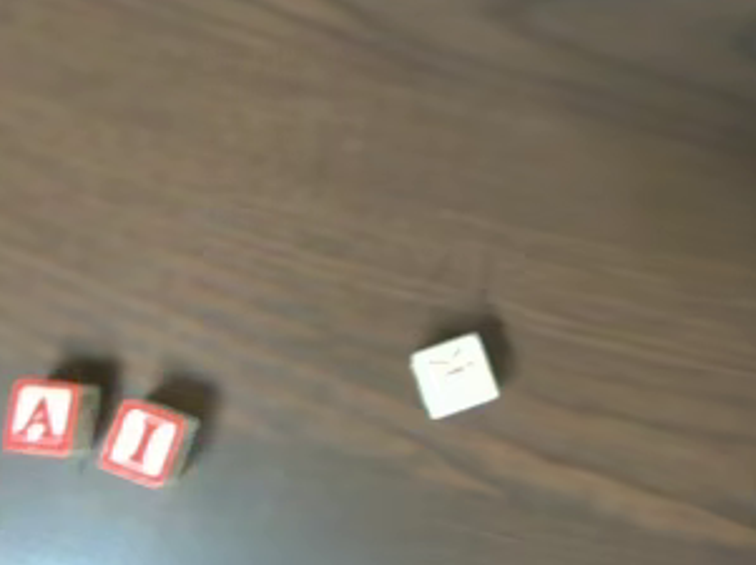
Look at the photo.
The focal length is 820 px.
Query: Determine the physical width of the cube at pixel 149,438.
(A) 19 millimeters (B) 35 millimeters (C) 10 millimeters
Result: B
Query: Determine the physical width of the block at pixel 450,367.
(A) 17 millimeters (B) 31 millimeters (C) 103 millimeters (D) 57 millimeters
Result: B
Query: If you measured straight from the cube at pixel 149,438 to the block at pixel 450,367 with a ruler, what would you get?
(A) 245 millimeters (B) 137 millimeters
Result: B
